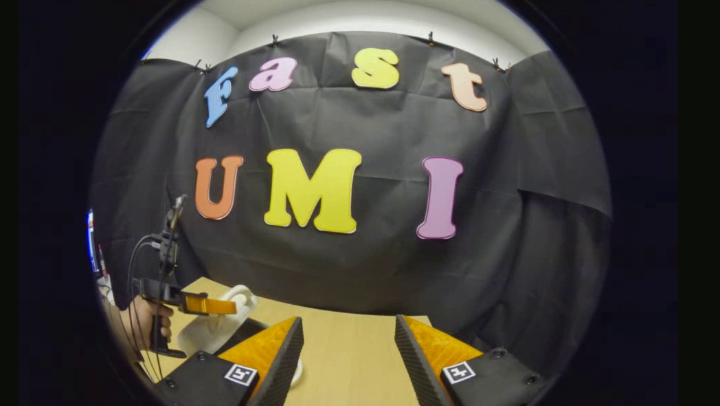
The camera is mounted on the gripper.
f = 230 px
the surface at [358, 318] depth (from camera)	28.0 inches.
est. distance the surface at [407, 311] to the surface at [351, 356]	13.2 inches.
direct distance the surface at [358, 318]–the surface at [339, 247]	13.0 inches.
the surface at [339, 247] camera distance	28.1 inches.
Euclidean the surface at [392, 299]–the surface at [405, 68]	41.6 inches.
